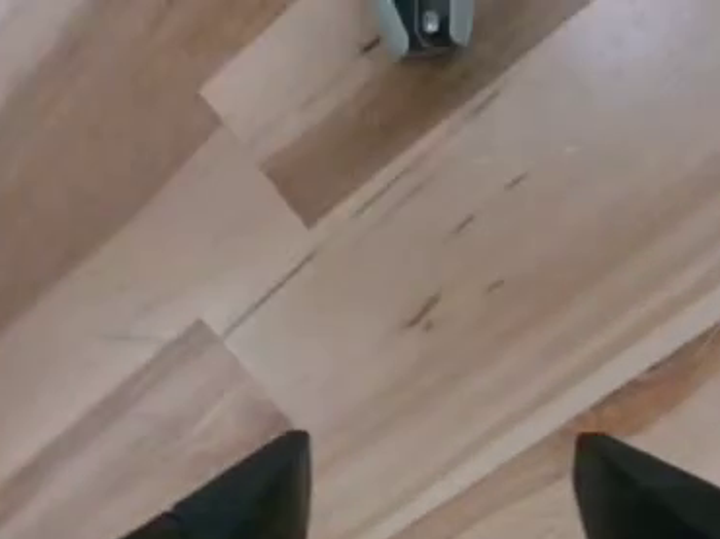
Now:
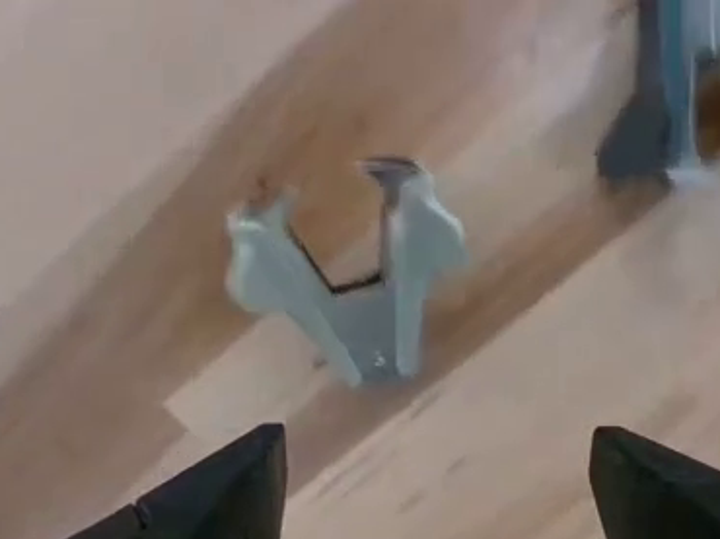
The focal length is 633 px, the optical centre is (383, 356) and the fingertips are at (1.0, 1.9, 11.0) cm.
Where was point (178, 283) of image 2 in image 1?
out of view
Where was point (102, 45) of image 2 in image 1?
out of view
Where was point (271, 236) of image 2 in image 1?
out of view
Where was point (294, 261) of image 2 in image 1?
out of view
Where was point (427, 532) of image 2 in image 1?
[477, 265]
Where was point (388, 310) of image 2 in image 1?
out of view
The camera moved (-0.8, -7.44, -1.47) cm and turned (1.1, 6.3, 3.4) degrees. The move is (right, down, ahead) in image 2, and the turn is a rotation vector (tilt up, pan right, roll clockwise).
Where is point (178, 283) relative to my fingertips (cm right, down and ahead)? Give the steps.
Same point in image 1: out of view, so can't triangulate
Estimated depth ≈ 16.0 cm
Right of the camera = (x - centre x) · depth / focal length = (178 - 383) · 16.0 / 633 = -5.2 cm
Down from the camera = (y - centre y) · depth / focal length = (283 - 356) · 16.0 / 633 = -1.8 cm
From the fingertips = (right, down, depth) - fingertips = (-5.2, -1.8, 16.0) - (1.0, 1.9, 11.0) = (-6.2, -3.7, 5.0) cm
Between the fingers? no
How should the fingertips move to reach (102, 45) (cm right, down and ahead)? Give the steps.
Same point in image 1: out of view, so can't triangulate
Estimated depth ≈ 14.3 cm
Right of the camera = (x - centre x) · depth / focal length = (102 - 383) · 14.3 / 633 = -6.3 cm
Down from the camera = (y - centre y) · depth / focal length = (45 - 356) · 14.3 / 633 = -7.0 cm
From the fingertips = (right, down, depth) - fingertips = (-6.3, -7.0, 14.3) - (1.0, 1.9, 11.0) = (-7.3, -8.9, 3.3) cm
Between the fingers? no
